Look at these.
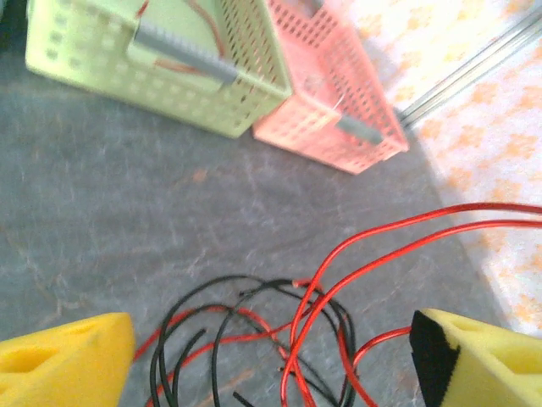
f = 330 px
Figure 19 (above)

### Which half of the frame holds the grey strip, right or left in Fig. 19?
Left.

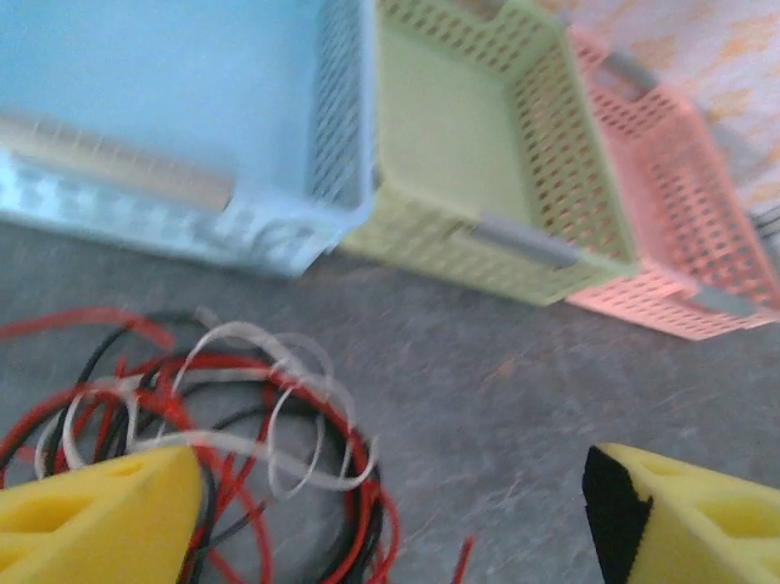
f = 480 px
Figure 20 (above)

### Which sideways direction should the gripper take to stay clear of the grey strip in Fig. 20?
Left.

